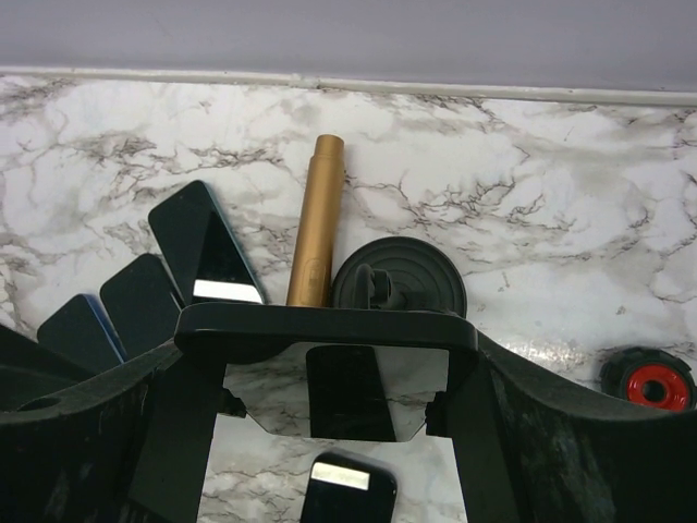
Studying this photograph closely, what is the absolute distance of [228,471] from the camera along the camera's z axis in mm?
372

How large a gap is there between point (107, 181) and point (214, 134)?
129mm

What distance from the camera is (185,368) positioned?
0.349ft

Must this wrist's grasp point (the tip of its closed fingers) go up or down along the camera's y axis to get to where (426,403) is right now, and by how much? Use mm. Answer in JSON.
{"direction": "down", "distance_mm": 26}

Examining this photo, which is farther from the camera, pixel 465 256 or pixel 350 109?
pixel 350 109

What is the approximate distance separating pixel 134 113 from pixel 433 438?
438 mm

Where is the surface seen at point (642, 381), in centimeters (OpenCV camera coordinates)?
(19.9, 8.1, 29.0)

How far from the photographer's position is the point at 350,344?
94mm

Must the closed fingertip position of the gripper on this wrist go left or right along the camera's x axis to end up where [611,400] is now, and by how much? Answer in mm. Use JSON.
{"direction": "right", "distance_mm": 51}

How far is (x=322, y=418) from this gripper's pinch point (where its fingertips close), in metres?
0.044

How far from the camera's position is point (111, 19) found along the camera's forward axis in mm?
384

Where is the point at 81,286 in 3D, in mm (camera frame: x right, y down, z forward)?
(-277, 23, 435)

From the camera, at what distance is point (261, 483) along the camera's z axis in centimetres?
36.5

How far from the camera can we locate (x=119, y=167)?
0.447 meters

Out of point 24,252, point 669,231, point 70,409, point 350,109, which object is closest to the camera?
point 70,409

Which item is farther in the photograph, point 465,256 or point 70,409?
point 465,256

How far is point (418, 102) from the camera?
385 millimetres

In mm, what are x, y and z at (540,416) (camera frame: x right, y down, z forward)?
(30, 24, 67)

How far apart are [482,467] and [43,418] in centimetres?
8.7

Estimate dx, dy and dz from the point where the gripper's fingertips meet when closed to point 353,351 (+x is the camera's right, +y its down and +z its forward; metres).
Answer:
(0.007, 0.000, -0.052)

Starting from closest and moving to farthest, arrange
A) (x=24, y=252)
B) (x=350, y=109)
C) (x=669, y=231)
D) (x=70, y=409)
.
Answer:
(x=70, y=409) → (x=669, y=231) → (x=350, y=109) → (x=24, y=252)

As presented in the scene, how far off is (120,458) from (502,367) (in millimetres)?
77

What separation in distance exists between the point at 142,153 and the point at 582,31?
1.352ft

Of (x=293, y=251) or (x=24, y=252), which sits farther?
(x=24, y=252)

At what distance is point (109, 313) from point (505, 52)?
0.426 metres

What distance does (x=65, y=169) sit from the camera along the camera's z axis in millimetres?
462

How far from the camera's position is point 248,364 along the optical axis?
11.0cm
